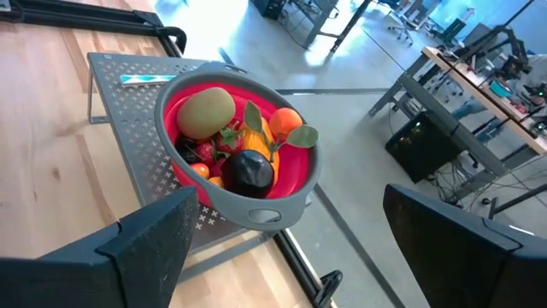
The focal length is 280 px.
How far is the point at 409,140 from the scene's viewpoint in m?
2.50

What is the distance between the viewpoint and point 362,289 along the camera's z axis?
61.61 inches

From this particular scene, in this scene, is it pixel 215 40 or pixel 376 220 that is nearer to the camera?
pixel 376 220

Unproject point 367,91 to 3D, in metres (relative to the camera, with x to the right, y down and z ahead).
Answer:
(1.161, -0.752, 3.422)

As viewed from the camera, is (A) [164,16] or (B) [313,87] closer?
(A) [164,16]

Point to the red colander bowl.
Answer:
[295, 183]

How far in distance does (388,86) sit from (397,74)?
0.65 meters

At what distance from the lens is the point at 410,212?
0.297 ft

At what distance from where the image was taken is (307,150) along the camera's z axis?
0.36 meters

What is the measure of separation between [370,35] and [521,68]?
311.0 centimetres

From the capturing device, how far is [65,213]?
0.37 meters

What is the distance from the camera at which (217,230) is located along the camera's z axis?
0.31m

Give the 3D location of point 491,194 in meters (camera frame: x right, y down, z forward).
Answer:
(2.257, 0.436, 2.853)

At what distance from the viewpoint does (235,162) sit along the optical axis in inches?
11.41

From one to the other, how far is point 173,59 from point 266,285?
0.40 m

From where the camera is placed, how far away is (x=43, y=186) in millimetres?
381

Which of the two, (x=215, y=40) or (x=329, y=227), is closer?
(x=329, y=227)

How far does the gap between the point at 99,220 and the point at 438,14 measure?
5.91 m
